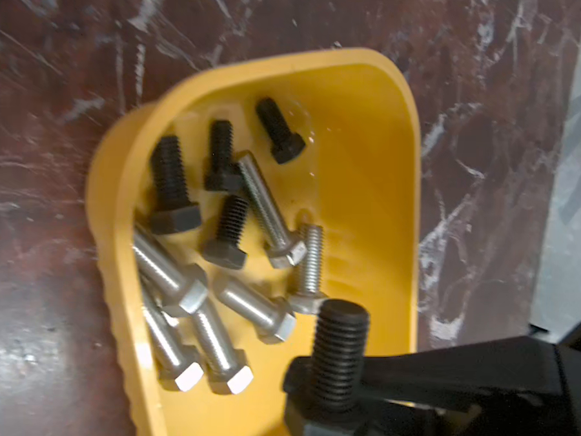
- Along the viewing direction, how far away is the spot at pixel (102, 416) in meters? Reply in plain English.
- Its depth is about 0.20m.
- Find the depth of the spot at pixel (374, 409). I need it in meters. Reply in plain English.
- Depth: 0.14m.
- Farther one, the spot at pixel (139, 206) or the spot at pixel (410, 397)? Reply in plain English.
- The spot at pixel (139, 206) is the more distant one.
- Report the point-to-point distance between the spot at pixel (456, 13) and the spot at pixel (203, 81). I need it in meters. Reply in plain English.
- roughly 0.29m
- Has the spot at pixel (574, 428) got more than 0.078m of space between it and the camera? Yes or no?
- yes
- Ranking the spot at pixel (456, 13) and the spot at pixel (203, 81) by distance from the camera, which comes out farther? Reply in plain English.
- The spot at pixel (456, 13) is further.
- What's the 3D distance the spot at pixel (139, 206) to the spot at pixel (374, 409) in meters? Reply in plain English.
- 0.13m or so.
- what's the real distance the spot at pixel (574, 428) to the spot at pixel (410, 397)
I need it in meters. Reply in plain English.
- Just about 0.04m.
